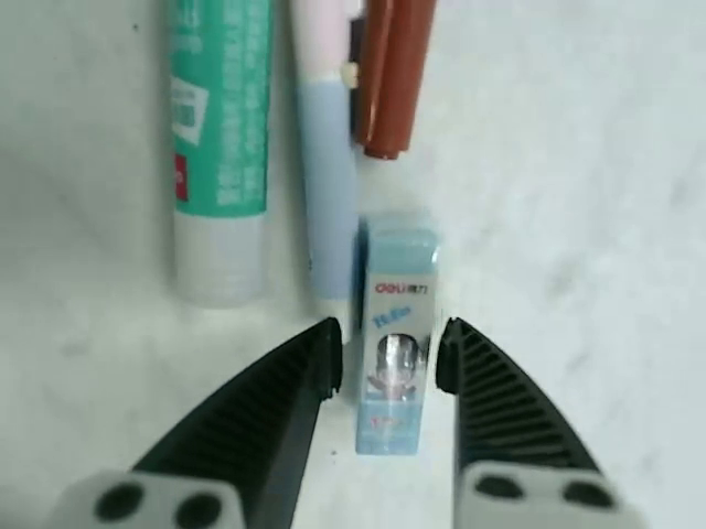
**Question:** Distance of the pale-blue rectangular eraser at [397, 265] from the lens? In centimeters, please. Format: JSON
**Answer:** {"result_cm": 13.7}

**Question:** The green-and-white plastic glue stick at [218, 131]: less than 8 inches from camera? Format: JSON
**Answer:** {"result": true}

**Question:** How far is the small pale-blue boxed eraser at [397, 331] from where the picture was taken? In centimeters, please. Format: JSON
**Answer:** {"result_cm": 14.4}

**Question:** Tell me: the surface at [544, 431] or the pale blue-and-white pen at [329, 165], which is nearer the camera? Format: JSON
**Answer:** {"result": "surface at [544, 431]"}

